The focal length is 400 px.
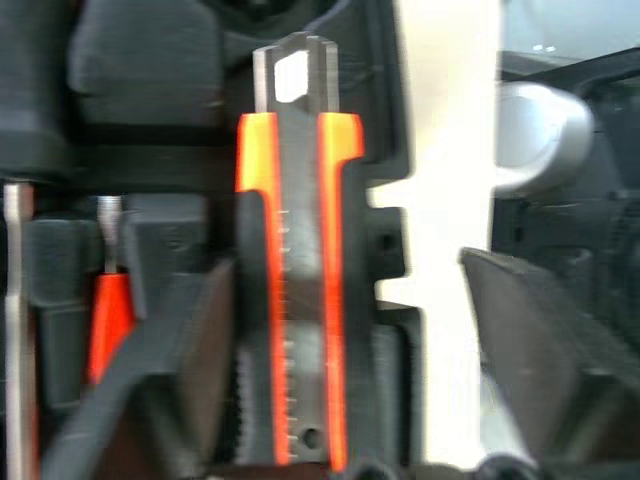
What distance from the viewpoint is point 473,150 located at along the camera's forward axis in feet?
0.50

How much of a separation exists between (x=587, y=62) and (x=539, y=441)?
0.42 metres

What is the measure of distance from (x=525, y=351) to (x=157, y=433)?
0.07 meters

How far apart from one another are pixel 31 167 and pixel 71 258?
2.4 centimetres

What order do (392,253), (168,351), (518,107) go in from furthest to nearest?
(518,107)
(392,253)
(168,351)

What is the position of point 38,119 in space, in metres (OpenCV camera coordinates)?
(-0.070, -0.031, 0.096)

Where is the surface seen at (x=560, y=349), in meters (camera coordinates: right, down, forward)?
(0.040, 0.018, 0.064)

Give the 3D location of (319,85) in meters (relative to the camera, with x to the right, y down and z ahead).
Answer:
(0.000, -0.040, 0.100)

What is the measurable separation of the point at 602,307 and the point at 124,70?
1.122ft

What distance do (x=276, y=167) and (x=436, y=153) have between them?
7.4cm

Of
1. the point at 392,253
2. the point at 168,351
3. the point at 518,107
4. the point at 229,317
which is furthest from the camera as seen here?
the point at 518,107

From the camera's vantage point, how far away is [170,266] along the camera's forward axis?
10.3 centimetres

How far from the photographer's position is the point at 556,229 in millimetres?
332

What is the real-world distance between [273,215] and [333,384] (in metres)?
0.04

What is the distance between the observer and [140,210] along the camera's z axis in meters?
0.10

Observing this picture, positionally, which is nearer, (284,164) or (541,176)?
(284,164)

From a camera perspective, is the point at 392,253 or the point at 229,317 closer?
the point at 229,317

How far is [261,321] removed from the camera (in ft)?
0.32

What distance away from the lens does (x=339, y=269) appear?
0.320ft

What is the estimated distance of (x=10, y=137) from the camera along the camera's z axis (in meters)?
0.09

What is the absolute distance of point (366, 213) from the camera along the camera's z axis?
4.00 inches

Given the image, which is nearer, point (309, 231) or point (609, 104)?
point (309, 231)

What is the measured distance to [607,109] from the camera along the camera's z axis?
0.32 metres
